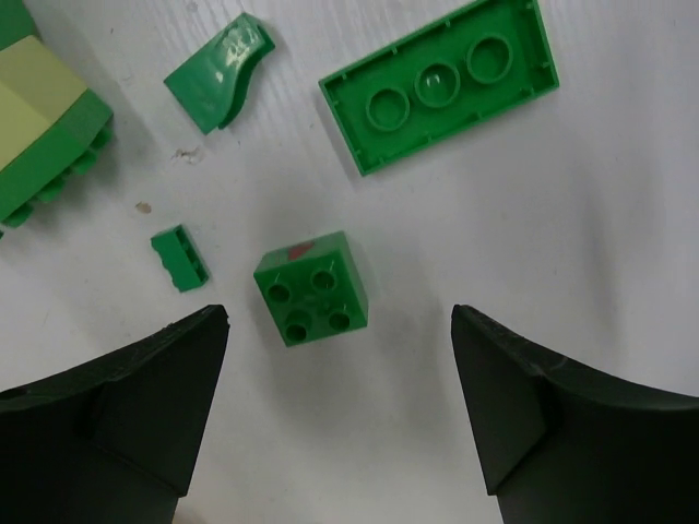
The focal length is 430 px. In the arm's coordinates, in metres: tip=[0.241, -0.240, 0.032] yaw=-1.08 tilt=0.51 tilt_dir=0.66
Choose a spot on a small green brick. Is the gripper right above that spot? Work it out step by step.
Small green brick: at (309, 283)
Where the gripper would land: (335, 314)
Error right in the picture ≈ -0.008 m
Error up in the picture ≈ 0.012 m
Picture right, in the arm's axes = (cos(yaw), sin(yaw)) = (cos(-1.08), sin(-1.08)) = (0.471, -0.882)
Picture up, in the arm's axes = (-sin(yaw), cos(yaw)) = (0.882, 0.471)
Move = error right × picture right + error up × picture up = -0.008 × (0.471, -0.882) + 0.012 × (0.882, 0.471) = (0.007, 0.013) m
New position = tip + move = (0.241, -0.240) + (0.007, 0.013) = (0.248, -0.227) m
Length of the move = √(0.007² + 0.013²) = 0.015 m
Lined up (within 0.02 m)? 0.015 < 0.02, so yes
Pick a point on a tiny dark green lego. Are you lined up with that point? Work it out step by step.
Tiny dark green lego: at (173, 245)
Where the gripper would land: (335, 314)
Error right in the picture ≈ -0.060 m
Error up in the picture ≈ 0.021 m
Picture right, in the arm's axes = (cos(yaw), sin(yaw)) = (cos(-1.08), sin(-1.08)) = (0.471, -0.882)
Picture up, in the arm's axes = (-sin(yaw), cos(yaw)) = (0.882, 0.471)
Move = error right × picture right + error up × picture up = -0.060 × (0.471, -0.882) + 0.021 × (0.882, 0.471) = (-0.010, 0.063) m
New position = tip + move = (0.241, -0.240) + (-0.010, 0.063) = (0.231, -0.177) m
Length of the move = √((-0.010)² + 0.063²) = 0.064 m
Lined up (within 0.02 m)? 0.064 ≥ 0.02, so no
